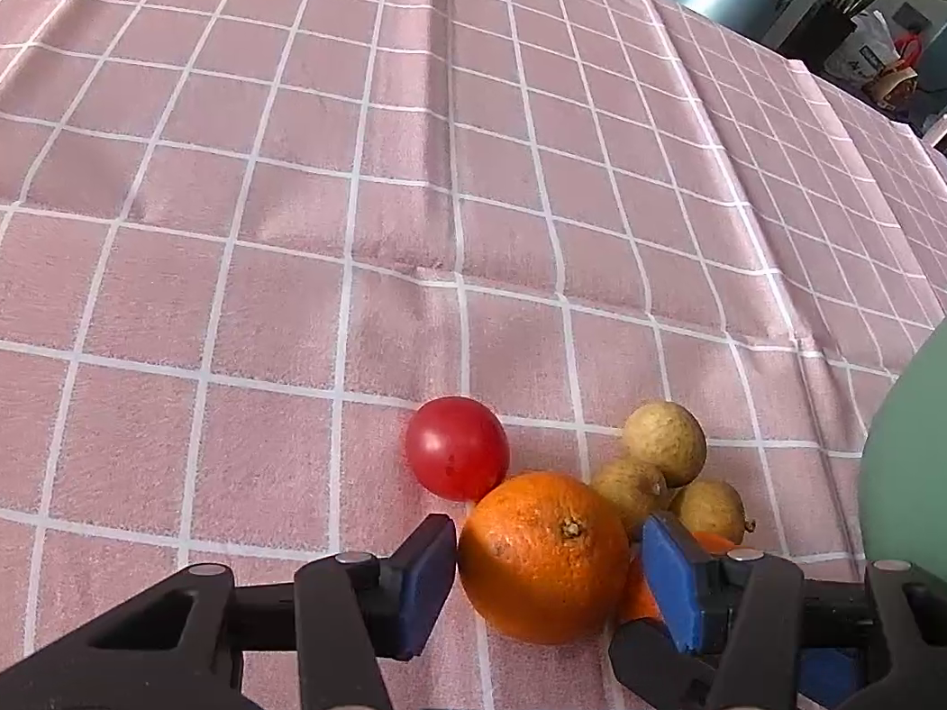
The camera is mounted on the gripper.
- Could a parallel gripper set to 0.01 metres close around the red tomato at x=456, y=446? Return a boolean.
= false
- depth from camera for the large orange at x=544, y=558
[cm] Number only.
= 14.0
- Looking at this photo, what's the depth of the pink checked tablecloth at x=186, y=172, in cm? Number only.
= 19.6
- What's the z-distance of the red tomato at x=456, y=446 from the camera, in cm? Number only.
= 16.8
